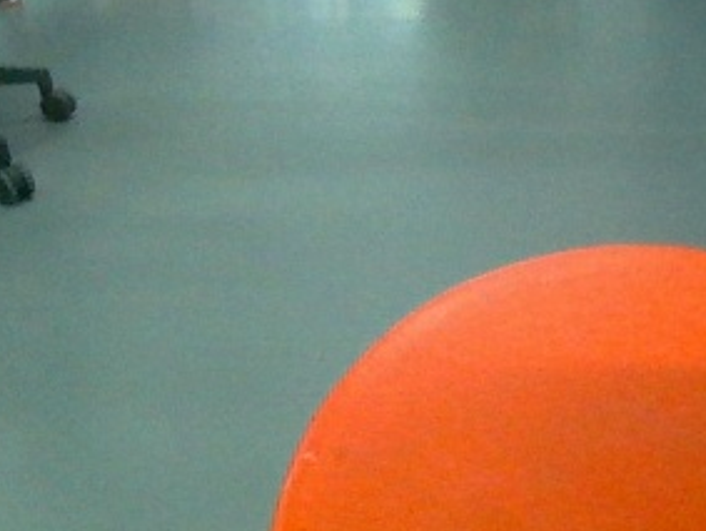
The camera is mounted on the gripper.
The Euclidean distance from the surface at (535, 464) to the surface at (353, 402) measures 0.5 inches.
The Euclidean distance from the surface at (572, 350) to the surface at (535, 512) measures 0.4 inches.
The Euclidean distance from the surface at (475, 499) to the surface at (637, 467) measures 0.4 inches.
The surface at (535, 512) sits 2.4 inches from the camera.
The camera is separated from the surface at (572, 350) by 2.5 inches.
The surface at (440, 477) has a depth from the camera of 2.4 inches.
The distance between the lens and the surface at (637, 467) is 2.4 inches.
